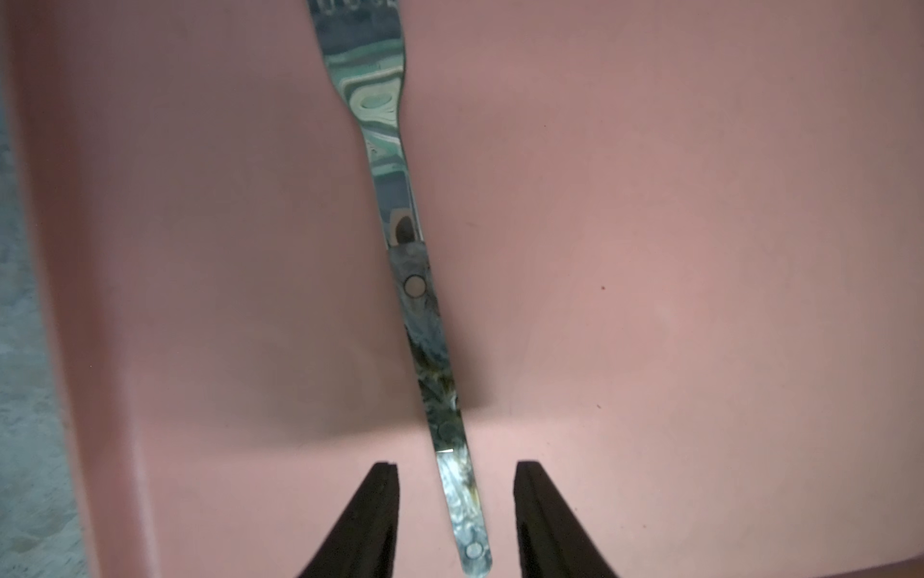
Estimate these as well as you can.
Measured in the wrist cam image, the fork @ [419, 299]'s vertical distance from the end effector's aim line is 4 cm up.
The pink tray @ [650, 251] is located 10 cm from the end effector's fingertips.
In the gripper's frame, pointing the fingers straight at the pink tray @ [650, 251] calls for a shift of 7 cm right and 5 cm up.
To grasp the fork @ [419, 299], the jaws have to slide left.
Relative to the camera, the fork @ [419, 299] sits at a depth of 11 cm.
